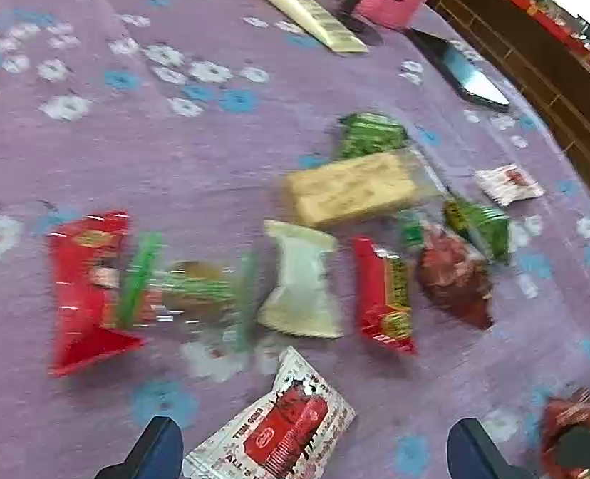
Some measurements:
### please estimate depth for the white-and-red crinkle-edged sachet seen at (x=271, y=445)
12.6 centimeters.

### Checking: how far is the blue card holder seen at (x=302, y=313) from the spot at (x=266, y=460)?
No blue card holder in view.

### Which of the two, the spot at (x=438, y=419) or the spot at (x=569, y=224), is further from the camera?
The spot at (x=569, y=224).

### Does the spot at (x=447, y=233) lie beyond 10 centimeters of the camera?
Yes.

